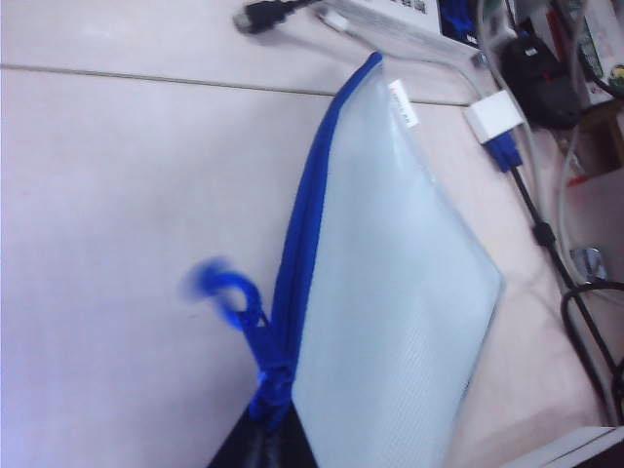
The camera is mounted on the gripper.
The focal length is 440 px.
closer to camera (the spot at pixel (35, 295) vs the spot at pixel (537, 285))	the spot at pixel (35, 295)
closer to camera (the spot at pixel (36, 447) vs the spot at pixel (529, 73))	the spot at pixel (36, 447)
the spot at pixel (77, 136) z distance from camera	26.6 cm
